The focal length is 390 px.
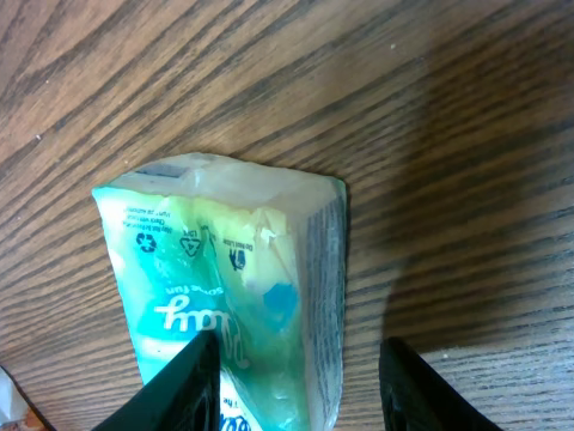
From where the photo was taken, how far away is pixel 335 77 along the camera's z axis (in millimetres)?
79

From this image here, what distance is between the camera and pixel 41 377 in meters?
0.192

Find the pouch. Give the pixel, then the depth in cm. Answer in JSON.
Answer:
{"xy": [232, 275], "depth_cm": 7.7}

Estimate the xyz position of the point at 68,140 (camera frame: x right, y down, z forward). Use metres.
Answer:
(-0.064, -0.022, 0.117)

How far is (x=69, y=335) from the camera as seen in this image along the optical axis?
164 millimetres

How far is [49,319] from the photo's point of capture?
165 millimetres

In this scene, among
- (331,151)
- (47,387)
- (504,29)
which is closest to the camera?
(504,29)

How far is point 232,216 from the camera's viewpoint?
0.241 feet

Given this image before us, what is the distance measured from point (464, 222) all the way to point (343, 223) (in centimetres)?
2.6

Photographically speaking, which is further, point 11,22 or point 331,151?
point 11,22

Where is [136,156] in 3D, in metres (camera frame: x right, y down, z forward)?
(-0.041, -0.016, 0.109)

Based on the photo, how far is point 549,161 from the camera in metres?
0.068

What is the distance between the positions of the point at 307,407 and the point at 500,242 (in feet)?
0.180

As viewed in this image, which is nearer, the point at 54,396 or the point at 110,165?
the point at 110,165

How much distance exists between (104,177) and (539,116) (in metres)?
0.112

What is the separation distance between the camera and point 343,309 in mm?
100

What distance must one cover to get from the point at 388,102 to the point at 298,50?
0.021m

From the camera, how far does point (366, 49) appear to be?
74 millimetres
